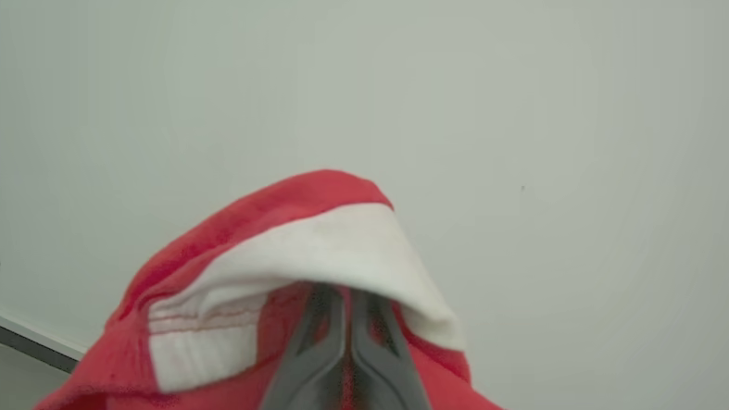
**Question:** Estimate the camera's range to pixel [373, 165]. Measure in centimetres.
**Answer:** About 65.9 centimetres.

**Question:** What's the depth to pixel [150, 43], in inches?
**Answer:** It's roughly 28.0 inches from the lens.

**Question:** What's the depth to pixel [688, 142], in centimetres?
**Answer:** I'd say 56.5 centimetres.

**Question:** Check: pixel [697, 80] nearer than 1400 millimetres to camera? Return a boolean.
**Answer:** True

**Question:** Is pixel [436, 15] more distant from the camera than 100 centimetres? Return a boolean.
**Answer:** False

